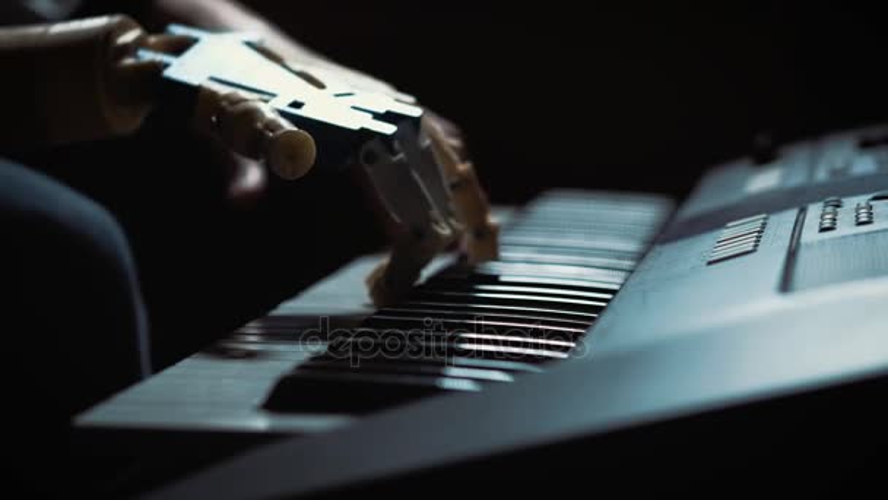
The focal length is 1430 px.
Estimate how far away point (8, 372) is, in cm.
50.5
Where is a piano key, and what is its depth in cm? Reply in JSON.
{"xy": [440, 348], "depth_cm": 51.2}
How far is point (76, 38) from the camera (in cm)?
54.0
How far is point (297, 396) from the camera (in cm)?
46.0
